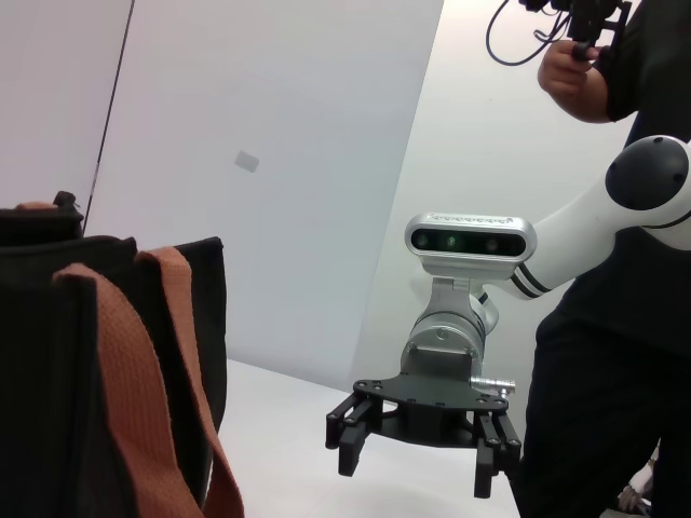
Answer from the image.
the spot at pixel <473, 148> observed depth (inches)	68.7
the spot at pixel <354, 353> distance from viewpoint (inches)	33.2
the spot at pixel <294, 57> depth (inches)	32.5
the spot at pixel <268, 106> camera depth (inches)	32.9
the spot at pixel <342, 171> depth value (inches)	32.6
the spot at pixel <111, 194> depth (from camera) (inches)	34.5
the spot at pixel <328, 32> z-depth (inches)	32.1
